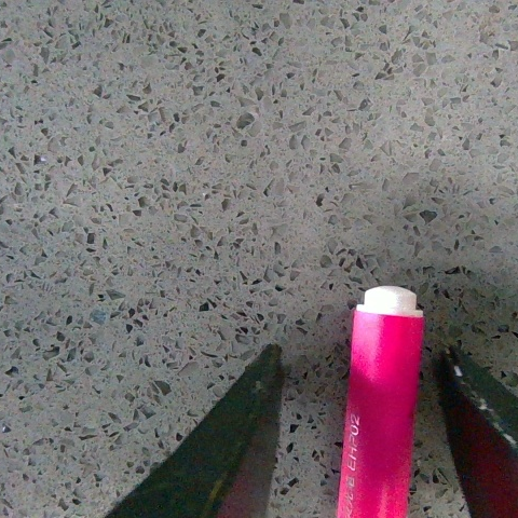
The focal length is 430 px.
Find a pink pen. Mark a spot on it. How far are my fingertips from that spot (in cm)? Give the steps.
Where the fingertips would meet: pixel (350, 360), depth ≈ 10.0 cm
Pink pen: pixel (383, 410), depth ≈ 8.8 cm
Ahead = object depth − fingertip depth = 8.8 − 10.0 = -1.2 cm
Right of the fingertips ≈ 0.6 cm
Down from the fingertips ≈ 0.8 cm
Total distance = √(ahead² + right² + down²) = √((-1.2)² + 0.6² + 0.8²) = 1.6 cm
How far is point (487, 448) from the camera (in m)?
0.074
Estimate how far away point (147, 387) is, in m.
0.103
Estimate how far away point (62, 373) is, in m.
0.105
